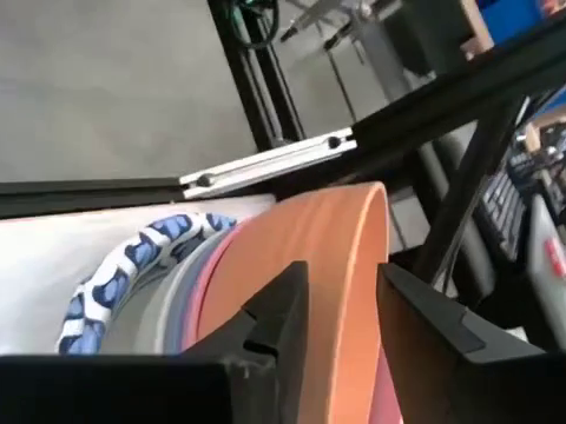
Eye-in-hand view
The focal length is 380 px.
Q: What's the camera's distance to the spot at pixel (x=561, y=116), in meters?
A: 1.582
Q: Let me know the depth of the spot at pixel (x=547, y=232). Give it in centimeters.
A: 83.5
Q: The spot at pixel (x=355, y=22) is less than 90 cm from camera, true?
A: no
